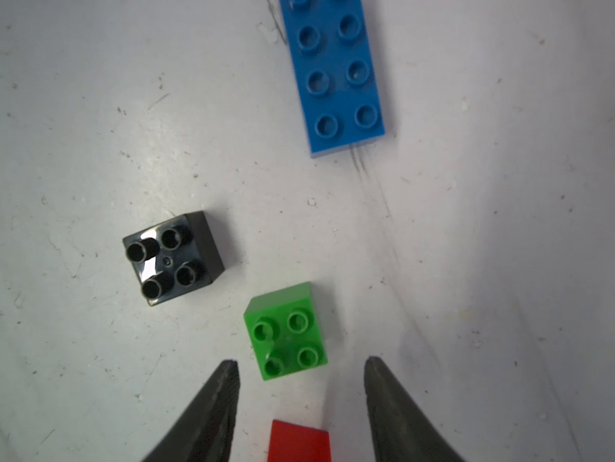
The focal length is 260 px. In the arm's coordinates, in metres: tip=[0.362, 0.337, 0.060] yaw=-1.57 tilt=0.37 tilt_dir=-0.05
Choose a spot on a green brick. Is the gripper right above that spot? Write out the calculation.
Green brick: at (281, 323)
Where the gripper would land: (299, 342)
Gap right in the picture ≈ -0.008 m
Gap up in the picture ≈ 0.008 m
Picture right, in the arm's axes = (cos(yaw), sin(yaw)) = (cos(-1.57), sin(-1.57)) = (0.001, -1.000)
Picture up, in the arm's axes = (-sin(yaw), cos(yaw)) = (1.000, 0.001)
Move = gap right × picture right + gap up × picture up = -0.008 × (0.001, -1.000) + 0.008 × (1.000, 0.001) = (0.008, 0.008) m
New position = tip + move = (0.362, 0.337) + (0.008, 0.008) = (0.370, 0.345) m
Distance to move = √(0.008² + 0.008²) = 0.011 m
Lined up (within 0.02 m)? 0.011 < 0.02, so yes
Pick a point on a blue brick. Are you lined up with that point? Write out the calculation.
Blue brick: at (324, 24)
Where the gripper would land: (299, 342)
Gap right in the picture ≈ 0.009 m
Gap up in the picture ≈ 0.125 m
Picture right, in the arm's axes = (cos(yaw), sin(yaw)) = (cos(-1.57), sin(-1.57)) = (0.001, -1.000)
Picture up, in the arm's axes = (-sin(yaw), cos(yaw)) = (1.000, 0.001)
Move = gap right × picture right + gap up × picture up = 0.009 × (0.001, -1.000) + 0.125 × (1.000, 0.001) = (0.125, -0.009) m
New position = tip + move = (0.362, 0.337) + (0.125, -0.009) = (0.487, 0.328) m
Distance to move = √(0.125² + (-0.009)²) = 0.125 m
Lined up (within 0.02 m)? 0.125 ≥ 0.02, so no
